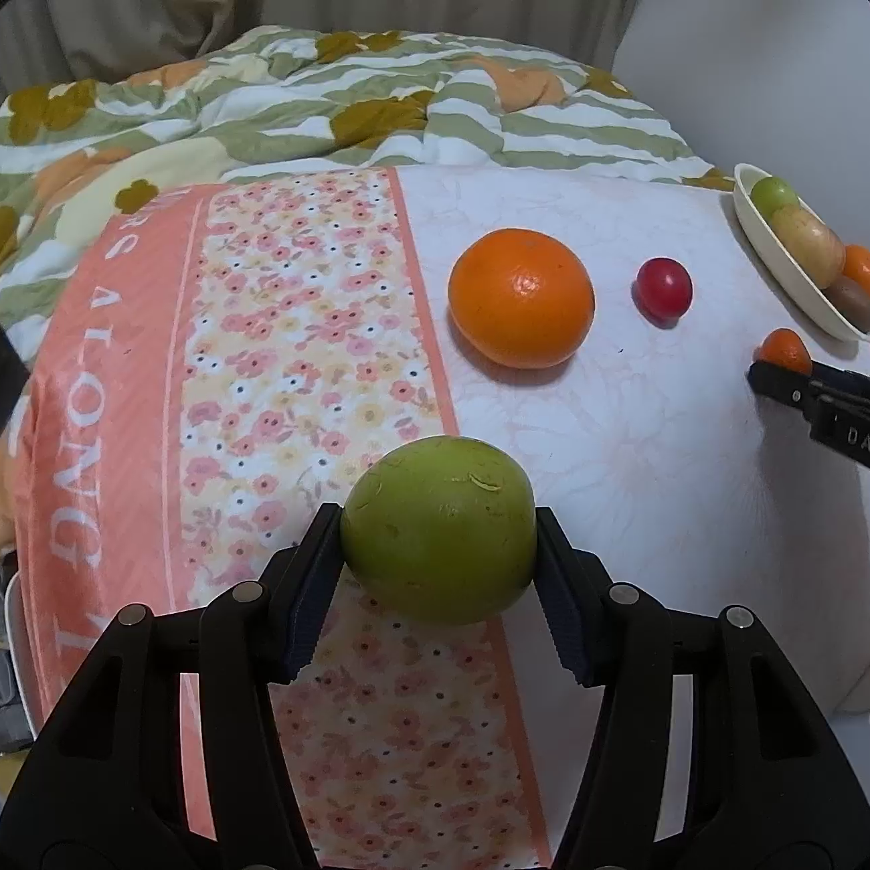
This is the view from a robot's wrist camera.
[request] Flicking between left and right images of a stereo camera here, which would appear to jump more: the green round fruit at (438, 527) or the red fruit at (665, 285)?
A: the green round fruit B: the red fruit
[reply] A
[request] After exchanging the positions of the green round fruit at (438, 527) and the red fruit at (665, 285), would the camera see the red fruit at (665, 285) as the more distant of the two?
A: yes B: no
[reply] B
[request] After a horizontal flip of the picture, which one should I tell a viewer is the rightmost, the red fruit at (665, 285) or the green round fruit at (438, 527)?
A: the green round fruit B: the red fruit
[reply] A
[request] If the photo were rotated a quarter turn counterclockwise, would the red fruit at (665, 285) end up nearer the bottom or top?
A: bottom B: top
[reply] B
